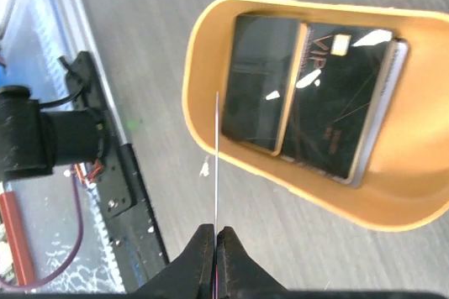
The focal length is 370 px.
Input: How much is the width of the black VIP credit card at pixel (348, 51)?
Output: 5.4 cm
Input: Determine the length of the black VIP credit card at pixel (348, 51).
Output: 8.6 cm
